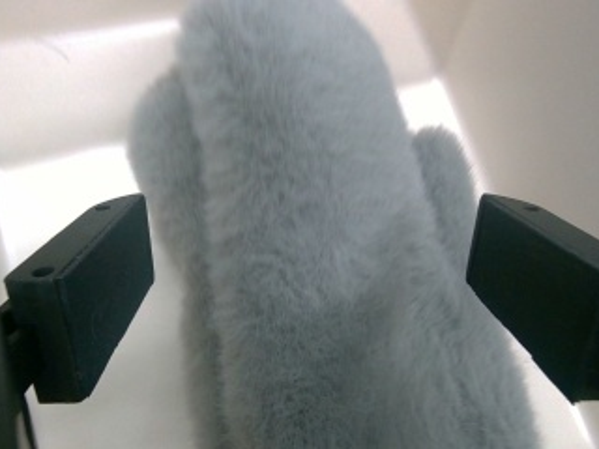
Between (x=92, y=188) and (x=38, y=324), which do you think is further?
(x=92, y=188)

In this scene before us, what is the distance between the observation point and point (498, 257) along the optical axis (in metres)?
0.095

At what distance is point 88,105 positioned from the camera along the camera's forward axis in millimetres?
172

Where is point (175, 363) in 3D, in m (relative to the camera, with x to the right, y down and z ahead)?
(-0.047, 0.052, 0.150)

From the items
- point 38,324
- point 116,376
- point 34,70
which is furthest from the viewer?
point 34,70

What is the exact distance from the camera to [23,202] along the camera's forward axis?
6.18 inches

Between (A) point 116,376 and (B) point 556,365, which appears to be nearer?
(B) point 556,365

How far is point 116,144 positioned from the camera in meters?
0.171

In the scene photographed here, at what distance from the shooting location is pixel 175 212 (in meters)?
0.156

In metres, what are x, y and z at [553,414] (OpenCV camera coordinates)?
(0.109, 0.082, 0.177)

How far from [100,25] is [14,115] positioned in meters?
0.054

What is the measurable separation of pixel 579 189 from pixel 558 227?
0.386 ft

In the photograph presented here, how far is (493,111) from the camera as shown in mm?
206

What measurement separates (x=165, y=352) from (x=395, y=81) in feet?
0.543

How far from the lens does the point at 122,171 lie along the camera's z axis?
0.551 ft

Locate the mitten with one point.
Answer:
(309, 232)

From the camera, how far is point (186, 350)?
15.2 centimetres
